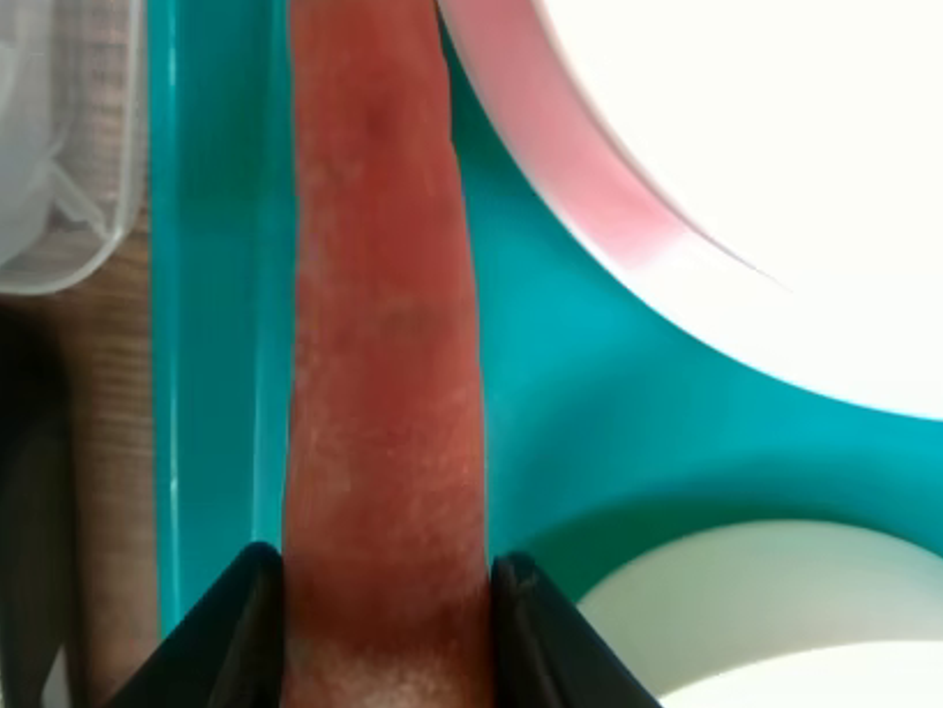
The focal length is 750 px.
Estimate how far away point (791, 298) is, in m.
0.12
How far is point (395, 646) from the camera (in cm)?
7.9
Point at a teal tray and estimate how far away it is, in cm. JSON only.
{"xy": [655, 443], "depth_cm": 14.5}
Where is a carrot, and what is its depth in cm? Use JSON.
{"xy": [383, 480], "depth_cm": 8.3}
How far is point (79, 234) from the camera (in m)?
0.14
